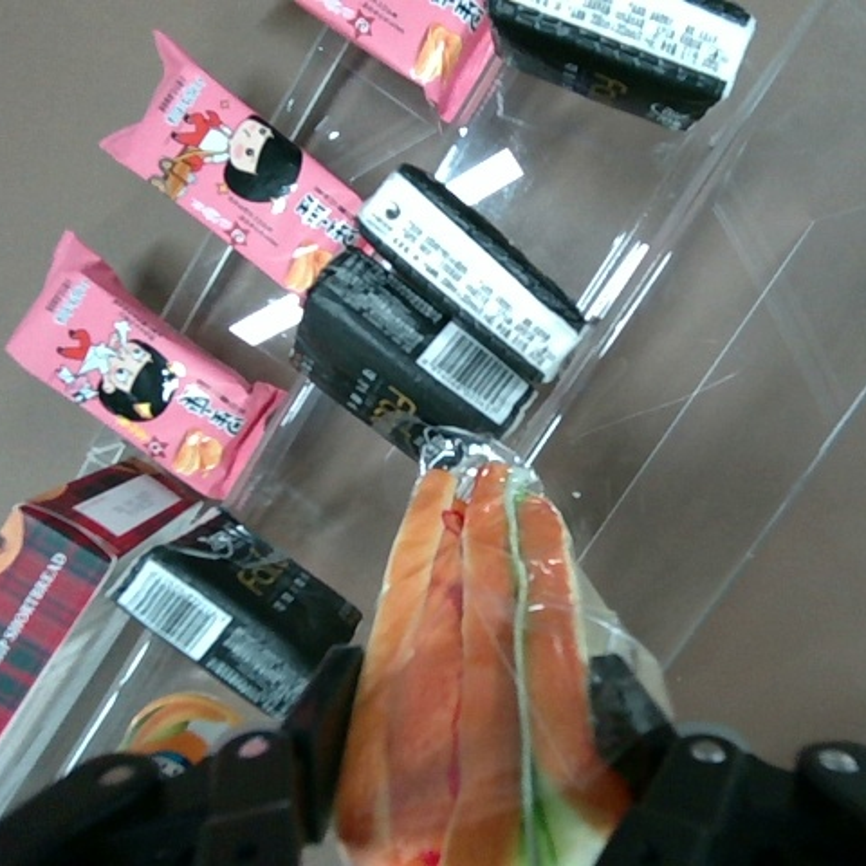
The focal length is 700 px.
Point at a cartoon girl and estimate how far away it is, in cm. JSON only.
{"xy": [260, 163], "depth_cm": 27.1}
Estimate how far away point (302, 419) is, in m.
0.336
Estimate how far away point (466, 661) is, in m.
0.142
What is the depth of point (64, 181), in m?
0.340
